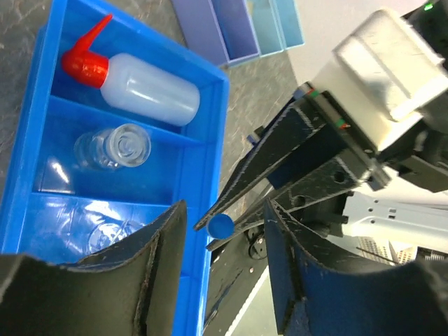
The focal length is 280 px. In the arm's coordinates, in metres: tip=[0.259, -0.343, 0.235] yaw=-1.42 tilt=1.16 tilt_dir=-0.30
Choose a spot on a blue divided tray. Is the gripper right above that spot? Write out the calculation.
Blue divided tray: at (47, 194)
Where the gripper would land: (107, 200)
Gap right in the image ≈ -0.050 m
Gap up in the image ≈ 0.006 m
Image right, in the arm's axes = (cos(yaw), sin(yaw)) = (cos(-1.42), sin(-1.42)) = (0.150, -0.989)
Image up, in the arm's axes = (-sin(yaw), cos(yaw)) = (0.989, 0.150)
Move = gap right × image right + gap up × image up = -0.050 × (0.150, -0.989) + 0.006 × (0.989, 0.150) = (-0.002, 0.050) m
New position = tip + move = (0.259, -0.343) + (-0.002, 0.050) = (0.257, -0.293) m
Distance to move = √((-0.002)² + 0.050²) = 0.050 m
Lined up (within 0.02 m)? 0.050 ≥ 0.02, so no
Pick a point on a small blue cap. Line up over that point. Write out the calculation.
Small blue cap: at (220, 225)
Where the gripper would land: (107, 200)
Gap right in the image ≈ 0.001 m
Gap up in the image ≈ -0.012 m
Image right, in the arm's axes = (cos(yaw), sin(yaw)) = (cos(-1.42), sin(-1.42)) = (0.150, -0.989)
Image up, in the arm's axes = (-sin(yaw), cos(yaw)) = (0.989, 0.150)
Move = gap right × image right + gap up × image up = 0.001 × (0.150, -0.989) + (-0.012) × (0.989, 0.150) = (-0.012, -0.003) m
New position = tip + move = (0.259, -0.343) + (-0.012, -0.003) = (0.247, -0.346) m
Distance to move = √((-0.012)² + (-0.003)²) = 0.012 m
Lined up before moving (within 0.02 m)? 0.012 < 0.02, so yes
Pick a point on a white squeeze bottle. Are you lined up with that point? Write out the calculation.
White squeeze bottle: at (133, 85)
Where the gripper would land: (107, 200)
Gap right in the image ≈ 0.022 m
Gap up in the image ≈ 0.120 m
Image right, in the arm's axes = (cos(yaw), sin(yaw)) = (cos(-1.42), sin(-1.42)) = (0.150, -0.989)
Image up, in the arm's axes = (-sin(yaw), cos(yaw)) = (0.989, 0.150)
Move = gap right × image right + gap up × image up = 0.022 × (0.150, -0.989) + 0.120 × (0.989, 0.150) = (0.122, -0.004) m
New position = tip + move = (0.259, -0.343) + (0.122, -0.004) = (0.381, -0.347) m
Distance to move = √(0.122² + (-0.004)²) = 0.122 m
Lined up (within 0.02 m)? 0.122 ≥ 0.02, so no
